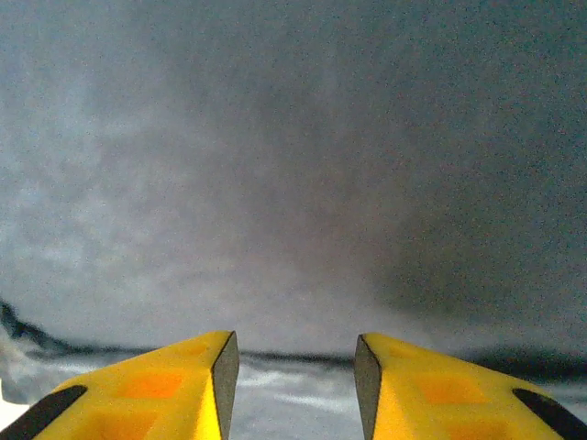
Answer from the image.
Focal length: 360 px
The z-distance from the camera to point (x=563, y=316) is 78 mm.
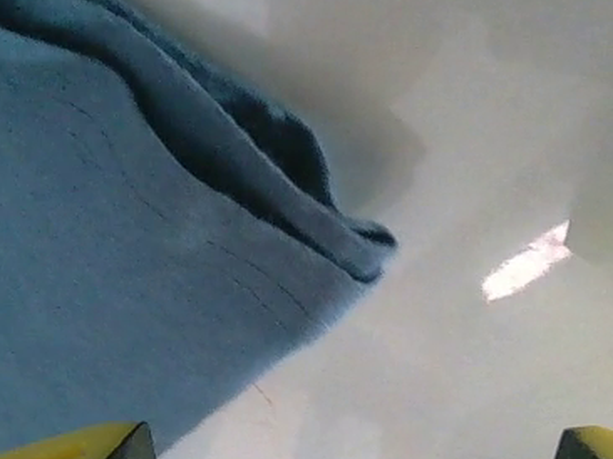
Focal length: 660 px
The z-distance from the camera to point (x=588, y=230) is 92 mm.
